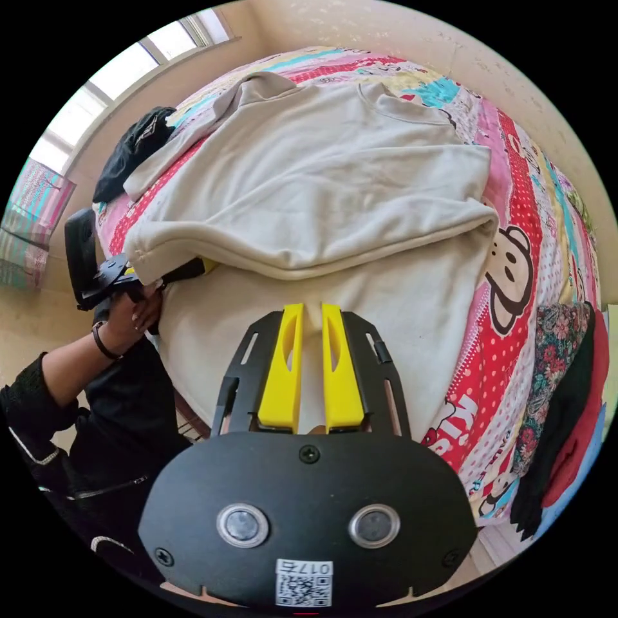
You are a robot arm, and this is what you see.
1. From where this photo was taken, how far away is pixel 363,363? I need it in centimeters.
8.1 centimeters
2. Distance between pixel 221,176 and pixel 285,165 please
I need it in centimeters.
9.5 centimeters
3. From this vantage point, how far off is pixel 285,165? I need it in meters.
0.173 meters
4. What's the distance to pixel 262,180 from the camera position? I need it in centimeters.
17.7 centimeters
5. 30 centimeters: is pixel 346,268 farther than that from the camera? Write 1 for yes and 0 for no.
0
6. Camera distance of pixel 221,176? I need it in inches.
7.4 inches
